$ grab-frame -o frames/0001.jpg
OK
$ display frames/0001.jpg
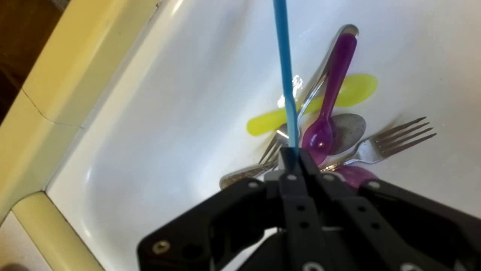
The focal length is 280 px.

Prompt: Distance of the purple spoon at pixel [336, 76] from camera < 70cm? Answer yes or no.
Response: yes

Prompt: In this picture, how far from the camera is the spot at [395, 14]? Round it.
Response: 31cm

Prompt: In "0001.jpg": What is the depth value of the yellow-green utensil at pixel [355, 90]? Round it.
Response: 32cm

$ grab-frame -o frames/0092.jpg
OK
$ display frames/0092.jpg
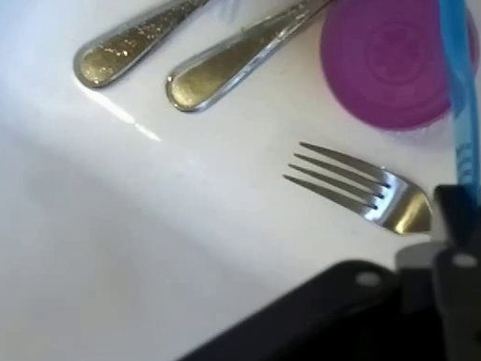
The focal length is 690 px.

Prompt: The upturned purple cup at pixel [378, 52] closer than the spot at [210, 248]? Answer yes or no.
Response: yes

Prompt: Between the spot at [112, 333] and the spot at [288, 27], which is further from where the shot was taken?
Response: the spot at [288, 27]

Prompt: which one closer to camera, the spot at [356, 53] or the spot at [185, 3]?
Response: the spot at [356, 53]

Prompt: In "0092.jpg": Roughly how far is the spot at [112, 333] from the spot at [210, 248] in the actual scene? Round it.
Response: 9cm

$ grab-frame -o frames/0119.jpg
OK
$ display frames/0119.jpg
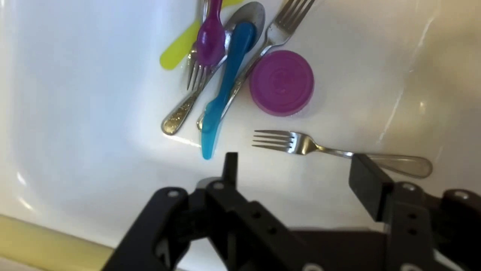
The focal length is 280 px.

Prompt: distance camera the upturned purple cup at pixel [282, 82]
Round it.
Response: 25cm

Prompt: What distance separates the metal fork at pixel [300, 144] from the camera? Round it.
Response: 34cm

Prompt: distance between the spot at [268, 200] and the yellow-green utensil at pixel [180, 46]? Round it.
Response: 22cm

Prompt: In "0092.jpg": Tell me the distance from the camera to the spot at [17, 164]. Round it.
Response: 34cm

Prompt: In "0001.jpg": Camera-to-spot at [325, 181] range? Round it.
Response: 12cm

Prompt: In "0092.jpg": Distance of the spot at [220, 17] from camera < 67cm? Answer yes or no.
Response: yes

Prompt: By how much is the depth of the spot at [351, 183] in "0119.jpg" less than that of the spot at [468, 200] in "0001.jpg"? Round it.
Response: 12cm

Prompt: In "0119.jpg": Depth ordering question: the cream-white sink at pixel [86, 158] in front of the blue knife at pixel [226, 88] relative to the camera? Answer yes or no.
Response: yes

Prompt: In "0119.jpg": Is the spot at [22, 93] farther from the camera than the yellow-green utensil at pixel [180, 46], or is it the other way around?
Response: the yellow-green utensil at pixel [180, 46]

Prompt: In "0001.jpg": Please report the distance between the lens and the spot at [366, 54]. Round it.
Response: 32cm

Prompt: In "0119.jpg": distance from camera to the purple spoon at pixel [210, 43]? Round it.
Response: 32cm

